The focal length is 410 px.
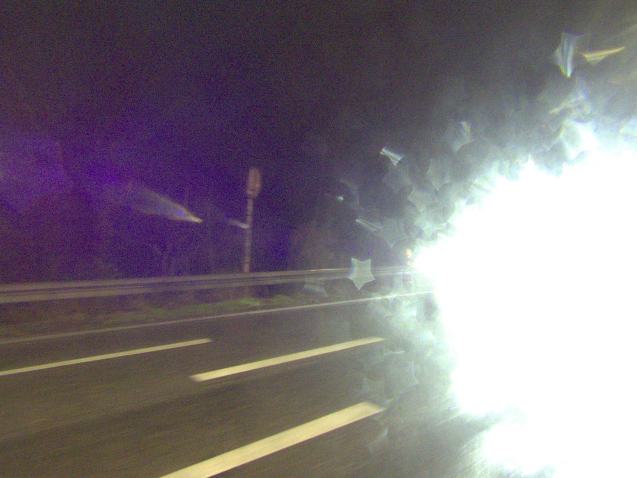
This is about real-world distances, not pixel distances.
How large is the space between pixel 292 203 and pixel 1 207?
1216 cm

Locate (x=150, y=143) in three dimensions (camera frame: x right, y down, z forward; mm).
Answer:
(-5666, -3119, 13741)

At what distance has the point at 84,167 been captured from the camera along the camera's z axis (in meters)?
17.2

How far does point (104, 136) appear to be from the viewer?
49.0ft

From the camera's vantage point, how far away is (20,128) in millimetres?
11545

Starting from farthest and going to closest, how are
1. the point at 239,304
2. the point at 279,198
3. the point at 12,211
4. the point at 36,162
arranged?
the point at 279,198 > the point at 36,162 > the point at 12,211 > the point at 239,304

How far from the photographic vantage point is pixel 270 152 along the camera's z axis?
21135mm

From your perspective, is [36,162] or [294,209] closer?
[36,162]

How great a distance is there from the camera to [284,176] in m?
21.6

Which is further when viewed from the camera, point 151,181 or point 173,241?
point 151,181

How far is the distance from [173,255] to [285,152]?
29.7ft

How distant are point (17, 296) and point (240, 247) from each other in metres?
10.5

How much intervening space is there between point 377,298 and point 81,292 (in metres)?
7.11

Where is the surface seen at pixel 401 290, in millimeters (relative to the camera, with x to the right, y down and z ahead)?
(2507, 1481, 12234)

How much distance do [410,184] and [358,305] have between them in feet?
59.4

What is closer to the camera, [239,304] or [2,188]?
[239,304]

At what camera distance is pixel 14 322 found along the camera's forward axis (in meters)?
7.24

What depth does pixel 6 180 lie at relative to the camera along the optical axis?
13.2 metres

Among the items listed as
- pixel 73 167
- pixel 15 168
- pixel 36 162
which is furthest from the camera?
pixel 73 167

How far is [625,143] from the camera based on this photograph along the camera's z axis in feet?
106

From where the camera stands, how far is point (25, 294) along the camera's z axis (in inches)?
262

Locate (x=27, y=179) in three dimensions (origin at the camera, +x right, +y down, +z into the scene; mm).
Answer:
(-9316, -1821, 12953)

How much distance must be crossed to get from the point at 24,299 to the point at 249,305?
159 inches
